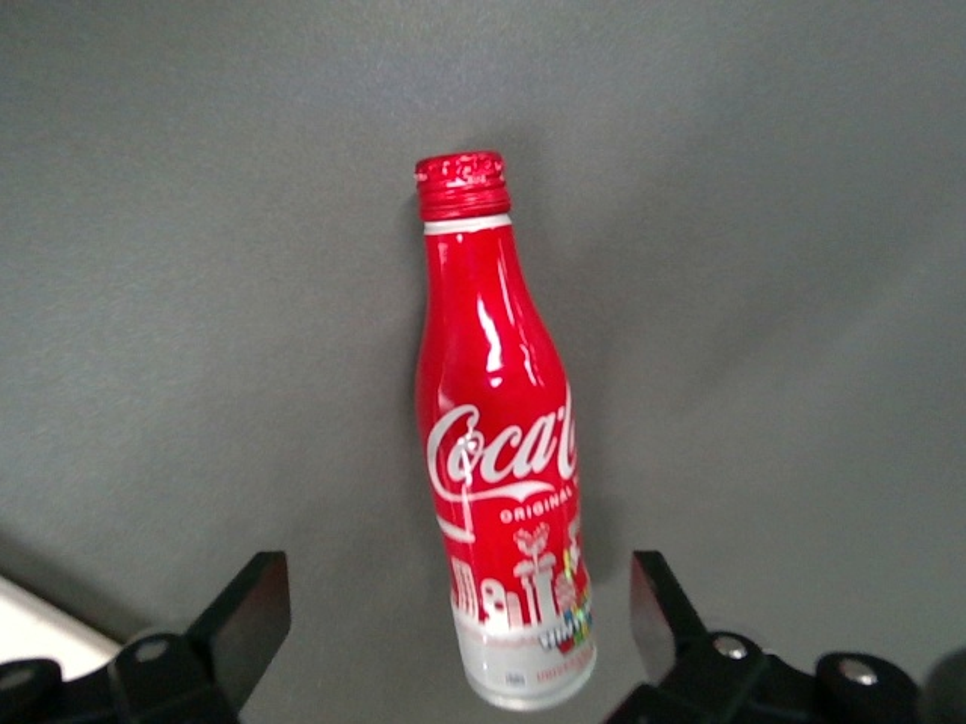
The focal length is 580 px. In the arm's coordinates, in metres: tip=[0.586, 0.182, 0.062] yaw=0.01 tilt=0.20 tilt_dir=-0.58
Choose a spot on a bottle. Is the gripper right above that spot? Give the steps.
Bottle: pixel (498, 454)
Spot straight below the gripper: (445, 517)
Offset right in the picture ≈ 0.015 m
Offset up in the picture ≈ 0.023 m
Picture right, in the arm's axes = (cos(yaw), sin(yaw)) = (cos(0.01), sin(0.01)) = (1.000, 0.010)
Picture up, in the arm's axes = (-sin(yaw), cos(yaw)) = (-0.010, 1.000)
Move = offset right × picture right + offset up × picture up = 0.015 × (1.000, 0.010) + 0.023 × (-0.010, 1.000) = (0.015, 0.023) m
New position = tip + move = (0.586, 0.182) + (0.015, 0.023) = (0.601, 0.205) m
Distance to move = √(0.015² + 0.023²) = 0.027 m
Lined up (within 0.02 m)? 0.027 ≥ 0.02, so no
